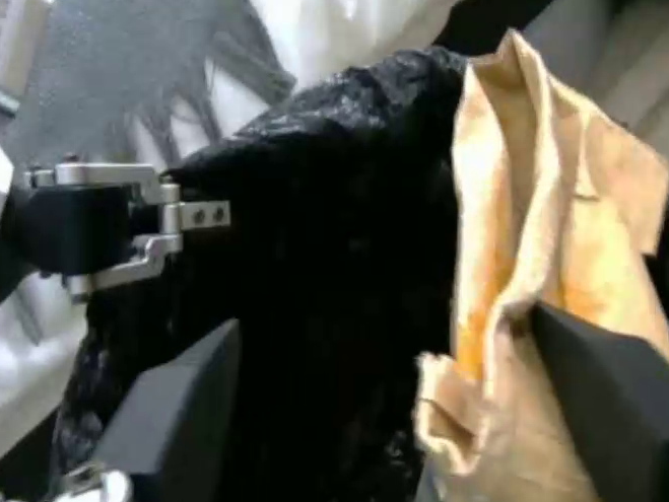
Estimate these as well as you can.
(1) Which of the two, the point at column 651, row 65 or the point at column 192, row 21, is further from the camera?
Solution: point at column 651, row 65
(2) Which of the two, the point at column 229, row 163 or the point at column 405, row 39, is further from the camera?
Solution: point at column 405, row 39
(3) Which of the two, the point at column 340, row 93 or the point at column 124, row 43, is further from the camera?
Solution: point at column 124, row 43
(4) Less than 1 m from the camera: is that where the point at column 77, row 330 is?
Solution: Yes.
